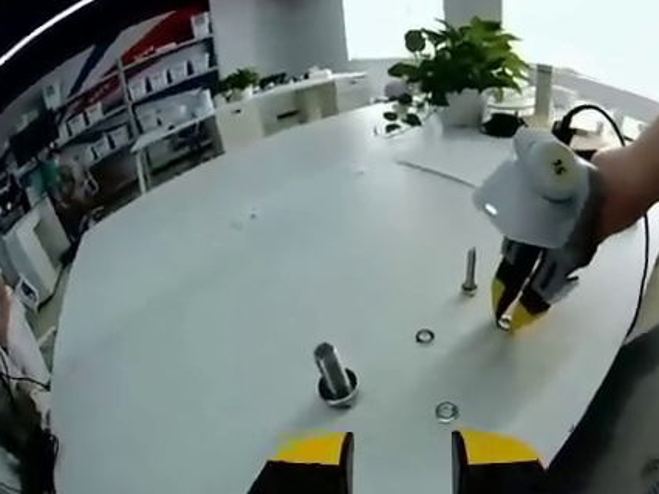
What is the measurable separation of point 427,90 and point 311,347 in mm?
824

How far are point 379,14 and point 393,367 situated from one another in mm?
4268

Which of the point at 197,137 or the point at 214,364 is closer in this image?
the point at 214,364

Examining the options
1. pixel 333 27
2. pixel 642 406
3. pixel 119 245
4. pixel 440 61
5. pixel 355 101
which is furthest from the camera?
pixel 333 27

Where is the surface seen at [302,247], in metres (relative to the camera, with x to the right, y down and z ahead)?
(-0.041, 0.000, 0.497)

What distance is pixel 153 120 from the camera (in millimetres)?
4632

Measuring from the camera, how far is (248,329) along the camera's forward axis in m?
0.379

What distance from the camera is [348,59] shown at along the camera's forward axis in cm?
403.3

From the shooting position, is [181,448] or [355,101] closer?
[181,448]

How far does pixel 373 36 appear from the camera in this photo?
3.518 metres

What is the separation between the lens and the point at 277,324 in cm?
37.4

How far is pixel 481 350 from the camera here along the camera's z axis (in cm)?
28.1

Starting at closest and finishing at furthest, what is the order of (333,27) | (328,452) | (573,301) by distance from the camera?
(328,452) → (573,301) → (333,27)

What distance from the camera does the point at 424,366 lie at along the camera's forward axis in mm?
284

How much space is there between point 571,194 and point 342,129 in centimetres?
97.7

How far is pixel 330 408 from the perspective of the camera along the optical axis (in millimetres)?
271

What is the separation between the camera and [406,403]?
0.844 feet

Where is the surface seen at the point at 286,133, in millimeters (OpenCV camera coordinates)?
(-167, -412, 1149)

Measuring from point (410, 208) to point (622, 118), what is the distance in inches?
51.26

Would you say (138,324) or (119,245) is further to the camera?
(119,245)

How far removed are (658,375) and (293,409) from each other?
385 mm

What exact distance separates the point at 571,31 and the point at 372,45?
2508mm

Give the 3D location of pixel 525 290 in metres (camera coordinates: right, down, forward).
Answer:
(0.174, 0.036, 0.253)
